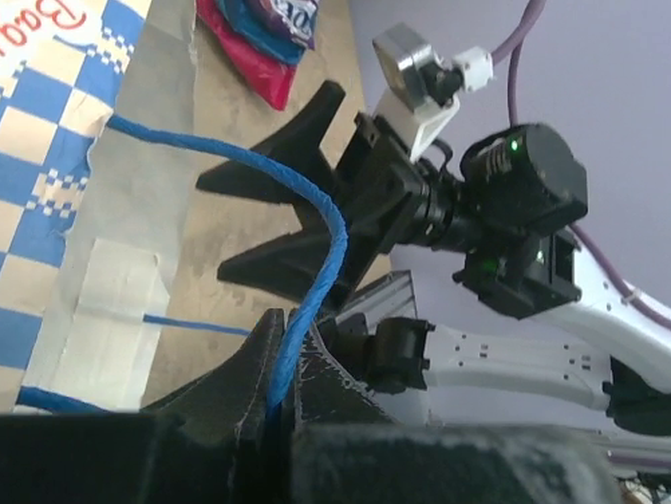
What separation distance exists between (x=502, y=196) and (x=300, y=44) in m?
0.327

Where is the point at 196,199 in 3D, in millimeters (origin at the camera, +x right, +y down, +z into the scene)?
(-145, -55, 534)

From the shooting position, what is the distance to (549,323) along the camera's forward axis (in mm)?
441

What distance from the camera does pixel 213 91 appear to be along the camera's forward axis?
0.566 metres

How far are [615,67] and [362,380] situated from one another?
55.9cm

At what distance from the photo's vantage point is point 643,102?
72.5 centimetres

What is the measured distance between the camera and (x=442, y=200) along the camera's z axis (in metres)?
0.364

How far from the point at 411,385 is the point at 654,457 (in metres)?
0.432

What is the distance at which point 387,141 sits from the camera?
12.65 inches

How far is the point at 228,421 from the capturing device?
0.236ft

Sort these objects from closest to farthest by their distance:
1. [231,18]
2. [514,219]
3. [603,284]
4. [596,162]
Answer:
[514,219] < [603,284] < [231,18] < [596,162]

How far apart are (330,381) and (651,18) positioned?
2.686 ft

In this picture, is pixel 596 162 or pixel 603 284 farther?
pixel 596 162

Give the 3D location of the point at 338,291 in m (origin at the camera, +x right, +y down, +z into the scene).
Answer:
(0.001, 0.024, 0.320)

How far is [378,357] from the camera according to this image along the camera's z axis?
0.642m

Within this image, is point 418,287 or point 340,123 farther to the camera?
point 418,287

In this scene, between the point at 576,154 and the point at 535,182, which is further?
the point at 576,154

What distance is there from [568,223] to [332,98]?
0.179 m

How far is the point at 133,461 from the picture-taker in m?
0.033

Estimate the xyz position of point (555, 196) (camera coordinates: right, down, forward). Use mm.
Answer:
(133, -34, 319)

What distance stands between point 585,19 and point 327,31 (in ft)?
1.232

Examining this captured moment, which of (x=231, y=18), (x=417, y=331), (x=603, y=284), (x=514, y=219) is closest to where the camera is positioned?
(x=514, y=219)

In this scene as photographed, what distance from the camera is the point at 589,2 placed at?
73.2 cm
